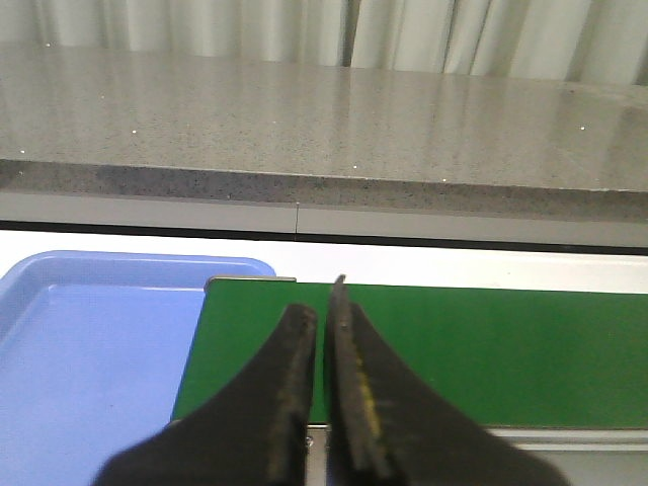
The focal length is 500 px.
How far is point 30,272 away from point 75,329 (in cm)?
9.1

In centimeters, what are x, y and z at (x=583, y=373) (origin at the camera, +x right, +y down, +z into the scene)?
(19.1, 11.3, 37.0)

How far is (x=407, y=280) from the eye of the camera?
0.582m

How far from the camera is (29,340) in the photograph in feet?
1.496

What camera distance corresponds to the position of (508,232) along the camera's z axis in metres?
0.639

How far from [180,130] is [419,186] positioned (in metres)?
0.345

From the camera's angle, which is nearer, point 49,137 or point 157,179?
point 157,179

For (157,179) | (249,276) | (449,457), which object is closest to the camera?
(449,457)

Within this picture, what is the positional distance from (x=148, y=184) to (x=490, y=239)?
43.4 cm

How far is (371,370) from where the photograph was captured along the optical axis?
84mm

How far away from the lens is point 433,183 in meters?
0.601

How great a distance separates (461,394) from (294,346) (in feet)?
0.947

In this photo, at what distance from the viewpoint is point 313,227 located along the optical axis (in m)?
0.637

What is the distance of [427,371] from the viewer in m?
0.363

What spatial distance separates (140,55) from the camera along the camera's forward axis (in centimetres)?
109.7

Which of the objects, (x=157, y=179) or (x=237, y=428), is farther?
(x=157, y=179)

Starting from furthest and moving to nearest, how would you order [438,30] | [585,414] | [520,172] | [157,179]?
[438,30], [520,172], [157,179], [585,414]

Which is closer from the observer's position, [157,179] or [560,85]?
[157,179]

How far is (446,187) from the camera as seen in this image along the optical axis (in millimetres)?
604

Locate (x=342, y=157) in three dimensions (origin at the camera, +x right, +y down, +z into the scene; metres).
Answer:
(0.024, -0.083, 0.655)

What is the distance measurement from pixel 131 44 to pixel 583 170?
0.962m

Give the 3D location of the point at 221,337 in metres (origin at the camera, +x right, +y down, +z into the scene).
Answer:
(-0.079, 0.090, 0.381)

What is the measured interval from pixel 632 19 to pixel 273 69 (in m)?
0.794
